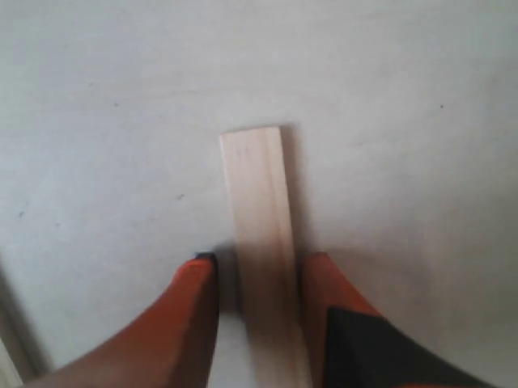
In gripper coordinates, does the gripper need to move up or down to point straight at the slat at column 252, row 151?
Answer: Up.
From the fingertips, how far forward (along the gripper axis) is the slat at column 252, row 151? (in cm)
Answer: 1.0 centimeters.
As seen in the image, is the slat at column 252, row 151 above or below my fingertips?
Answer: Above.
